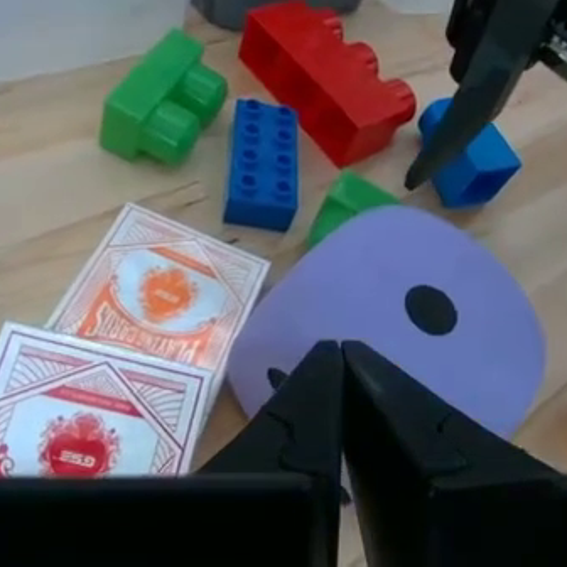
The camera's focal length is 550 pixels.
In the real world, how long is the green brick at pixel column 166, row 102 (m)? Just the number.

0.067

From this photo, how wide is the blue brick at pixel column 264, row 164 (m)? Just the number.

0.031

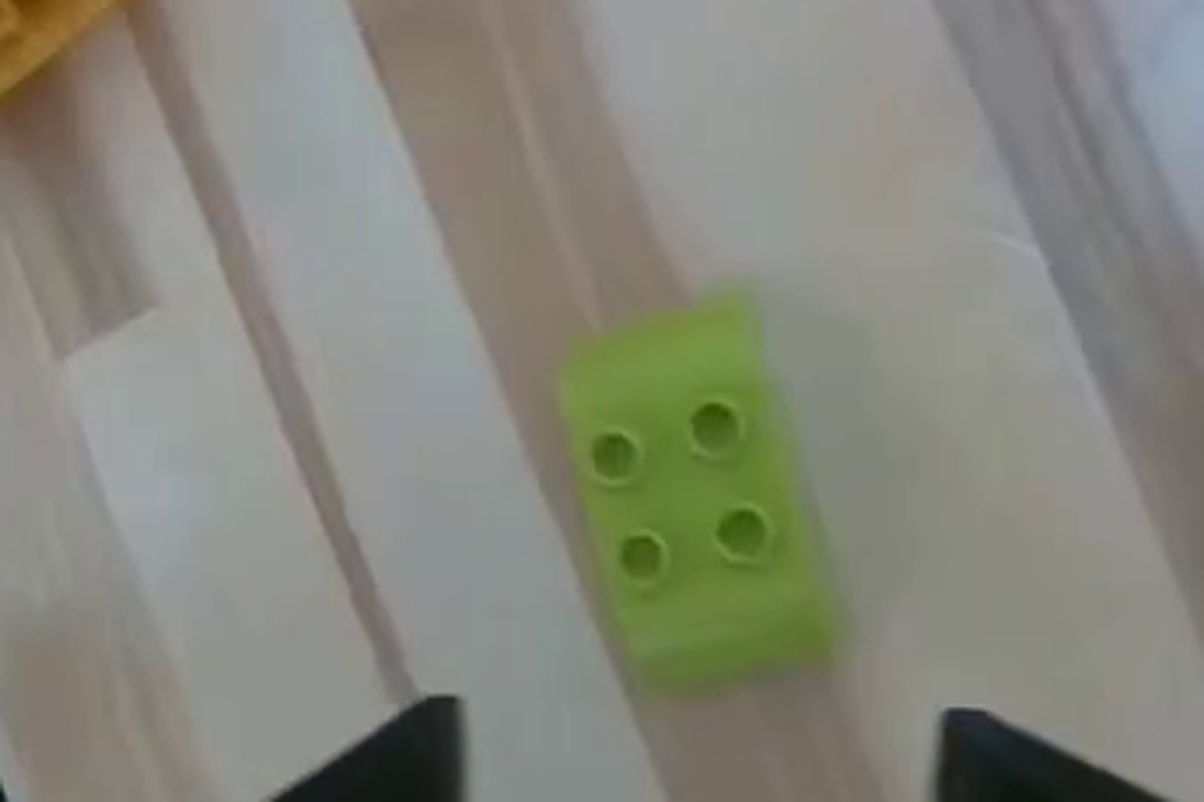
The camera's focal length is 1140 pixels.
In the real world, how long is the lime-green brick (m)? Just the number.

0.058

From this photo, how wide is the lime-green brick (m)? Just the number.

0.032

